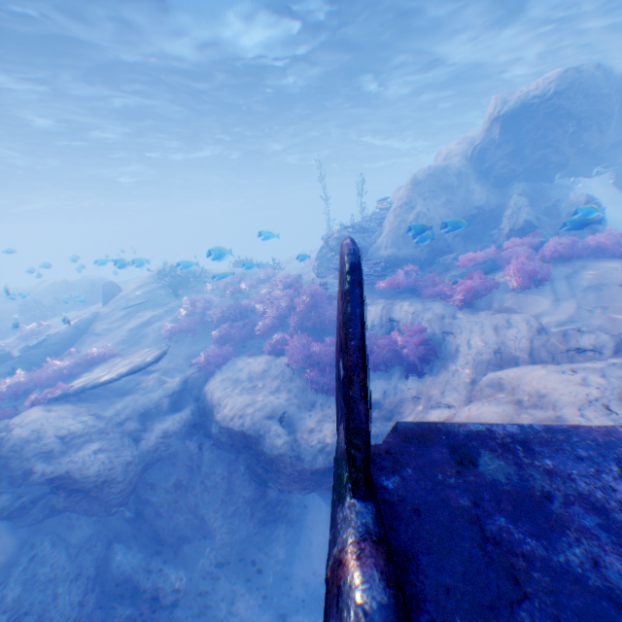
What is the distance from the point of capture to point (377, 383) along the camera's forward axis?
354 inches

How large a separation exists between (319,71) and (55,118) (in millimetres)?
16039

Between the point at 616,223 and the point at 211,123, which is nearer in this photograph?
the point at 211,123

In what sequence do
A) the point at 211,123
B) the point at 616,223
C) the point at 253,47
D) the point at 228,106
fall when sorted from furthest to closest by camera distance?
the point at 616,223 > the point at 211,123 > the point at 228,106 > the point at 253,47

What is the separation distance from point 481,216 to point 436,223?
218 centimetres

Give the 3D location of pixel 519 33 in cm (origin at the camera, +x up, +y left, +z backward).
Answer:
(1454, -1092, -1630)

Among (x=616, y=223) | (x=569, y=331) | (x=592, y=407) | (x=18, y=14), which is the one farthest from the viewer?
(x=616, y=223)

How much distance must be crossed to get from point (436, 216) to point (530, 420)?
10464 mm

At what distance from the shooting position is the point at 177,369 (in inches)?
458

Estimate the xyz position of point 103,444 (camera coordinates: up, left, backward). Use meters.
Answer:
(-3.33, 5.17, -7.75)

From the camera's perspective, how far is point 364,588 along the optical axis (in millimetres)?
1266

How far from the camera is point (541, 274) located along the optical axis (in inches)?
330

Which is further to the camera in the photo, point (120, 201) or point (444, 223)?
point (120, 201)

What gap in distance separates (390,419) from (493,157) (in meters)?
12.8

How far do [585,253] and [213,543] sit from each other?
13922mm

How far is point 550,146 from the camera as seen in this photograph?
12.6 m

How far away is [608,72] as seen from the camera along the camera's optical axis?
11672 mm

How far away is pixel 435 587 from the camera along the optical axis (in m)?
1.45

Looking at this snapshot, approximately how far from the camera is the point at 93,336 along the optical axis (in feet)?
45.5

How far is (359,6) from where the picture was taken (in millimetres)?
12836

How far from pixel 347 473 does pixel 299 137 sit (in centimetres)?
3113

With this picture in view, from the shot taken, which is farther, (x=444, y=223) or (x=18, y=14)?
(x=18, y=14)

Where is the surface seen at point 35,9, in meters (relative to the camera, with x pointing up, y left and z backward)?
(10.61, 9.69, -10.94)
